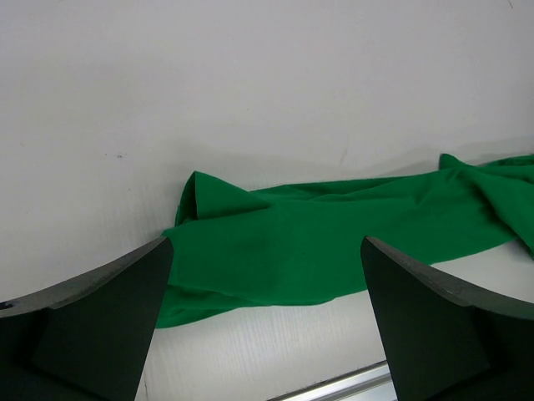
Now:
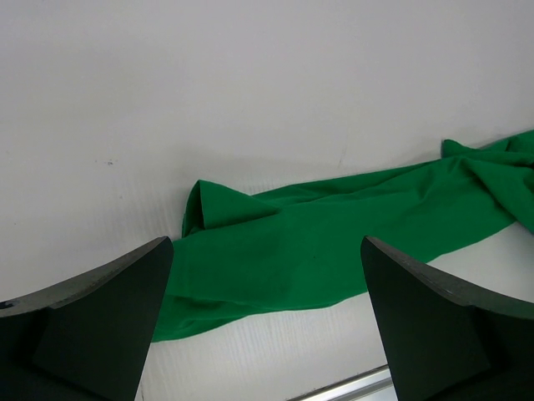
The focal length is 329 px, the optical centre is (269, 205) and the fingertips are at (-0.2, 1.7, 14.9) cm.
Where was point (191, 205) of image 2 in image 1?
[186, 196]
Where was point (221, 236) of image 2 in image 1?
[215, 227]
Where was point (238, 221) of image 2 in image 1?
[231, 213]
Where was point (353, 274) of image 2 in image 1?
[343, 273]
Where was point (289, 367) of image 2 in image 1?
[291, 359]
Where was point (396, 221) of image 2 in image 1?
[392, 225]
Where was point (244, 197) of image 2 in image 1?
[238, 191]
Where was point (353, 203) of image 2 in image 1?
[348, 203]
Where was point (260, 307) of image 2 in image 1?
[248, 299]
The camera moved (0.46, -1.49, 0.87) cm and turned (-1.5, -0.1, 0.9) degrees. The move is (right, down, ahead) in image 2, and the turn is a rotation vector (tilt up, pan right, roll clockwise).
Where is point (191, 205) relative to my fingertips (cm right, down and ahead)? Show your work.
Match in image 1: (186, 196)
Lens distortion: small
Corrected for the turn = (186, 196) rotated by (1.5, 0.1, -0.9) degrees = (186, 189)
Parallax in y = 189 - 205 = -16 px
Pixels from centre = 189 - 205 = -16 px
Depth = (focal length * move down - pixels from centre * move ahead) / parallax = (329 * (-1.49) - (-16) * 0.87) / (-16) = (-490.21 - (-13.92)) / (-16) = -476.29 / (-16) = 29.8 cm
Right of the camera = (x - centre x) * depth / focal length = (191 - 269) * 29.8 / 329 = -7.1 cm
Down from the camera = (y - centre y) * depth / focal length = (205 - 205) * 29.8 / 329 = 0.0 cm
Offset = (right, down, depth) - fingertips = (-7.1, 0.0, 29.8) - (-0.2, 1.7, 14.9) = (-6.9, -1.7, 14.9) cm
Between the fingers? no
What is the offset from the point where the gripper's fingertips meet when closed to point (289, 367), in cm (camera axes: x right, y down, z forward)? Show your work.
Match in image 1: (291, 359)
Lens distortion: small
Corrected for the turn = (291, 359) rotated by (1.5, 0.1, -0.9) degrees = (294, 348)
Parallax in y = 348 - 367 = -19 px
Pixels from centre = 348 - 205 = 143 px
Depth = (focal length * move down - pixels from centre * move ahead) / parallax = (329 * (-1.49) - 143 * 0.87) / (-19) = (-490.21 - 124.41) / (-19) = -614.62 / (-19) = 32.3 cm
Right of the camera ~ 2.1 cm
Down from the camera ~ 16.0 cm
Offset = (right, down, depth) - fingertips = (2.1, 16.0, 32.3) - (-0.2, 1.7, 14.9) = (2.3, 14.3, 17.4) cm
Between the fingers? no
